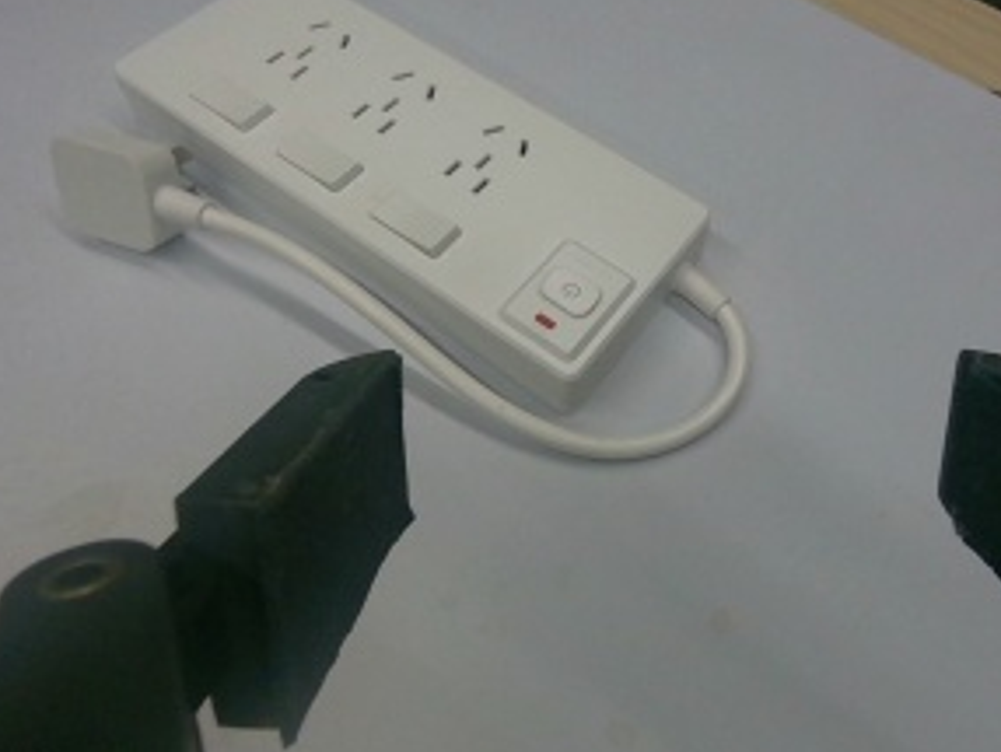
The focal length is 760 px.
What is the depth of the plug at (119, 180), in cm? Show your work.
Physical size ~ 3.7 cm
Edges: (119, 134), (119, 243)
Size in the image = 243 - 134 = 109 px
Depth = focal length * physical size / size in the image = 760 * 3.7 / 109 = 25.8 cm
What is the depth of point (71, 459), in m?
0.231
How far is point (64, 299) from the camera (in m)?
0.258
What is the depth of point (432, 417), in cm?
24.7
